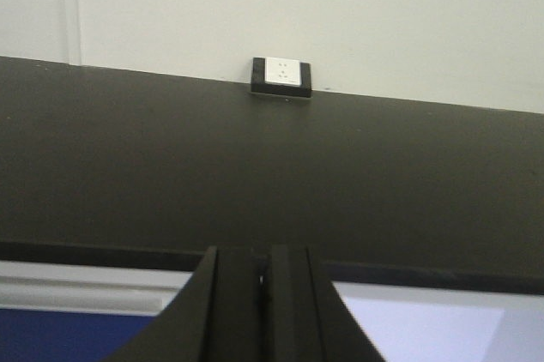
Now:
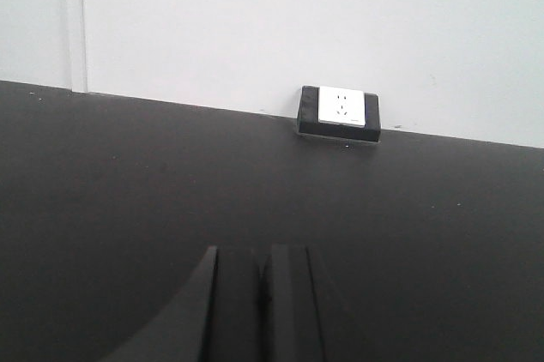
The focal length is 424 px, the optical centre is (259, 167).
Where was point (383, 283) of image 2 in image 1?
[298, 162]
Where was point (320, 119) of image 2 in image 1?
[267, 81]
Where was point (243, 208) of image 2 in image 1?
[210, 130]
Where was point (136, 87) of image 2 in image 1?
[121, 61]
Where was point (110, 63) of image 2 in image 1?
[100, 41]
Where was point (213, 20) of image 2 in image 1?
[181, 6]
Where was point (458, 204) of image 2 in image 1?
[358, 130]
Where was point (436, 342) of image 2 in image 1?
[323, 183]
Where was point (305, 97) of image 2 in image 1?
[255, 65]
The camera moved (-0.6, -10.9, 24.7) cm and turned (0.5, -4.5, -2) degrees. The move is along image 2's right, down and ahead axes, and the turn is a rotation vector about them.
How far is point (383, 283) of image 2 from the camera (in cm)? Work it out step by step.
Match in image 1: (298, 162)
Lens distortion: small
Without the rotation = (298, 162) rotated by (-0.5, 4.5, 2) degrees = (332, 168)
Shift in y = 168 - 283 = -115 px
Pixels from centre = 168 - 167 = 1 px
Depth = (focal length * move down - pixels from centre * move ahead) / shift = (424 * (-10.9) - 1 * 24.7) / (-115) = (-4621.6 - 24.7) / (-115) = -4646.3 / (-115) = 40.4 cm
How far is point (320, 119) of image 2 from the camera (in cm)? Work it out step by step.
Match in image 1: (267, 81)
Lens distortion: small
Without the rotation = (267, 81) rotated by (-0.5, 4.5, 2) degrees = (303, 85)
Shift in y = 85 - 119 = -34 px
Pixels from centre = 85 - 167 = -82 px
Depth = (focal length * move down - pixels from centre * move ahead) / shift = (424 * (-10.9) - (-82) * 24.7) / (-34) = (-4621.6 - (-2025.4)) / (-34) = -2596.2 / (-34) = 76.4 cm
